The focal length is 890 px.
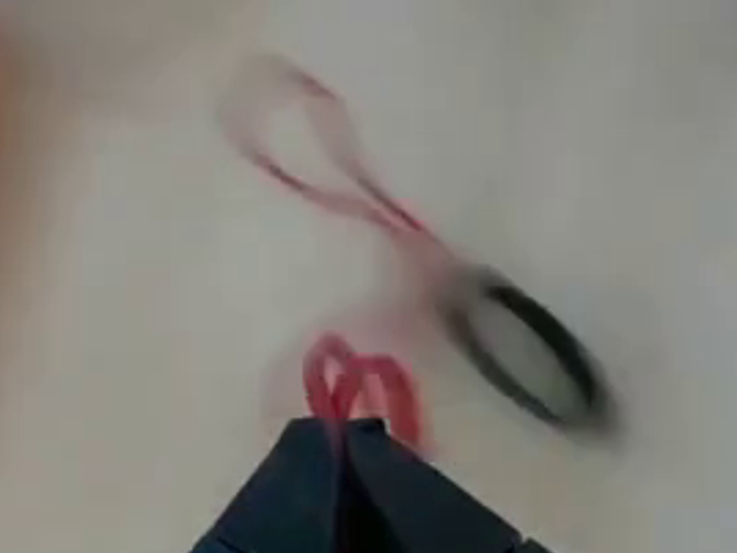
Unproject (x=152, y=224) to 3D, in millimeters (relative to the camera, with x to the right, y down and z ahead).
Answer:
(-68, -16, 274)

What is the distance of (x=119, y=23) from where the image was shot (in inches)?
11.05

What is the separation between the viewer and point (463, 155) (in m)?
0.282

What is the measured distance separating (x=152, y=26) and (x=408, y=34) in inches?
3.19

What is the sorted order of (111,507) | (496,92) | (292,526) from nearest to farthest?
1. (292,526)
2. (111,507)
3. (496,92)

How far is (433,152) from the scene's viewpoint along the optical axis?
0.923 ft

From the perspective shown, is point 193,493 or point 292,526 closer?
point 292,526

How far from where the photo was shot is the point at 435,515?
0.261ft

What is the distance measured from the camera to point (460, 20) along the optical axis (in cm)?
28.6

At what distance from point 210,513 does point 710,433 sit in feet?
0.488

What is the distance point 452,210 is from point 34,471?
15.2 cm

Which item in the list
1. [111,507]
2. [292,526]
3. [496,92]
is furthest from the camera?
[496,92]

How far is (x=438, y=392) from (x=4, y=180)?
0.499 ft

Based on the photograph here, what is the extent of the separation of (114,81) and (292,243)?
0.256 feet

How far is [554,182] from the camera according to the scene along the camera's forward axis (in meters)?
0.282

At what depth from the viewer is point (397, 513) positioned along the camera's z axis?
0.261 ft

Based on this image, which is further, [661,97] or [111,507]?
[661,97]

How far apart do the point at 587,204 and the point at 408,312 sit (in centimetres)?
6.2

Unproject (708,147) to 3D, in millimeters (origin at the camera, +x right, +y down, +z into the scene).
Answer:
(99, -38, 286)

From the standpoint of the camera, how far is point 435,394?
10.75 inches

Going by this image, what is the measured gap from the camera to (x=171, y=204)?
0.275 meters

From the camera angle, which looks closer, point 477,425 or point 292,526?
point 292,526

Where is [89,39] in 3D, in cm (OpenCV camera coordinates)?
(-9.0, -7.7, 28.0)
